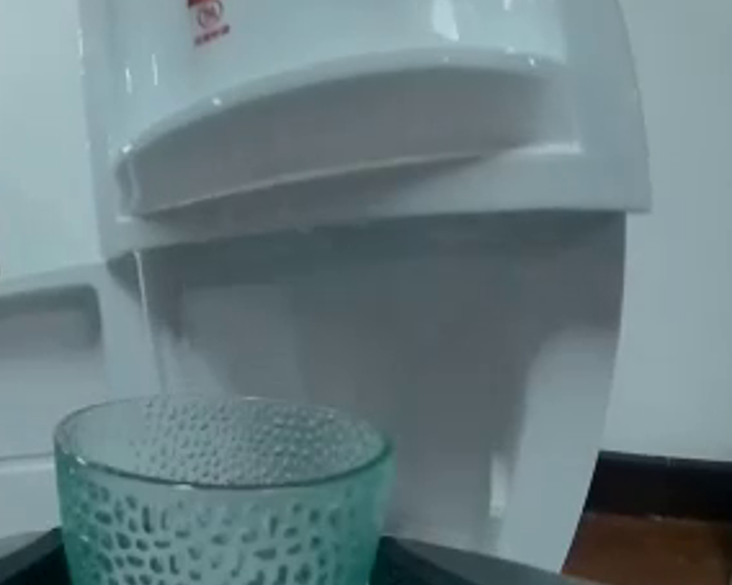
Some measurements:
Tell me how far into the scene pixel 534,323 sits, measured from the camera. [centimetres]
About 20.6 cm
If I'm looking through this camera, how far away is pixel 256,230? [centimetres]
About 18.1 cm
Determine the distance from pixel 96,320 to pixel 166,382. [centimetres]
About 7.7 cm
